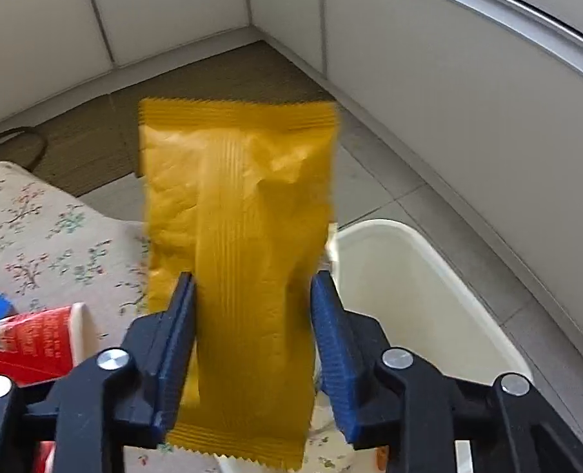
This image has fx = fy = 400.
* **viewer distance to the spot at pixel 126,110:** 921 millimetres
* **range the spot at pixel 569,307 to the spot at pixel 424,114:** 362 millimetres
* **yellow snack wrapper pixel:** 239,199
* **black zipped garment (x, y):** no black zipped garment in view
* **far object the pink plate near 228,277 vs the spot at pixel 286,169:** not found
* **white bin in view:** yes
